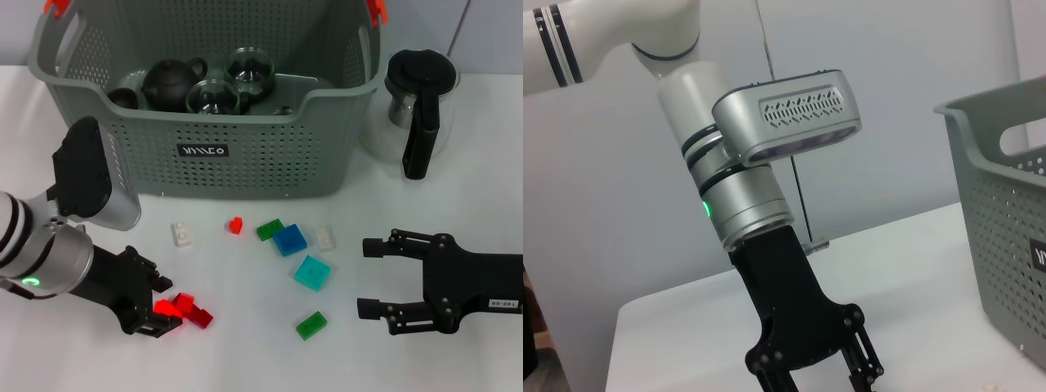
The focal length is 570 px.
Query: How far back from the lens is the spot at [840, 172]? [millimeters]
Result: approx. 850 millimeters
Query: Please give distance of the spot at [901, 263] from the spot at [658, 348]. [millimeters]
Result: approx. 296 millimeters
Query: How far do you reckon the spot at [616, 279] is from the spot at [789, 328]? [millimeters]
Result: approx. 488 millimeters
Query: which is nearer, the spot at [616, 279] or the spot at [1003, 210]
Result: the spot at [1003, 210]
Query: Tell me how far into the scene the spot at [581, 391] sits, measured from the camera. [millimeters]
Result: approx. 821 millimeters
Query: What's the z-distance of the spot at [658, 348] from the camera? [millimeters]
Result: approx. 627 millimeters
